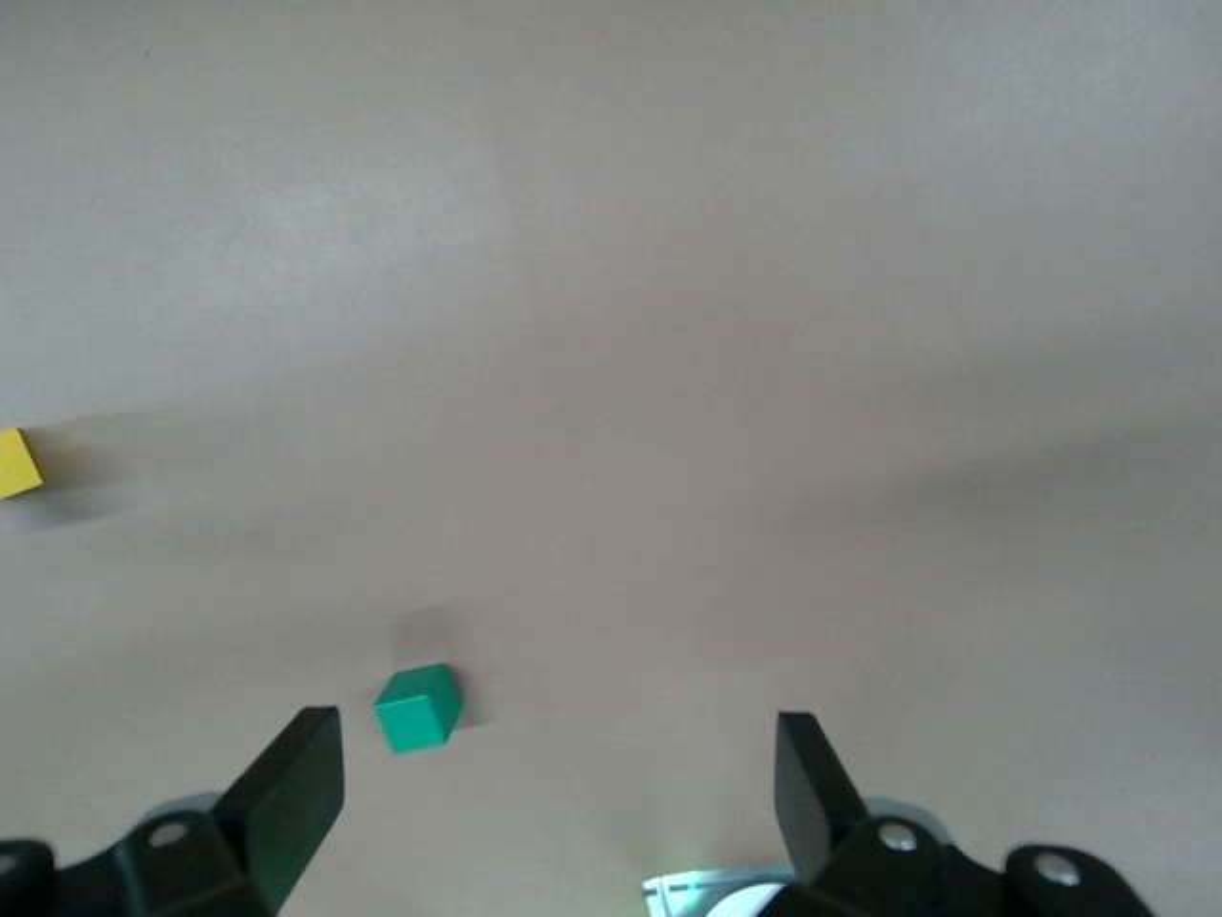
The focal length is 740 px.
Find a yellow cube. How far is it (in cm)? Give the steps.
Position in the image: (16, 463)
Edges: (22, 432), (22, 493)
Size in the image = 493 − 432 = 61 px
Real size ≈ 5.1 cm
Depth = focal length × real size / size in the image = 740 × 5.1 / 61 = 61.9 cm
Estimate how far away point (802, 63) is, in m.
0.493
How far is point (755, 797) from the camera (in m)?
0.645
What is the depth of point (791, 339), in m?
0.540
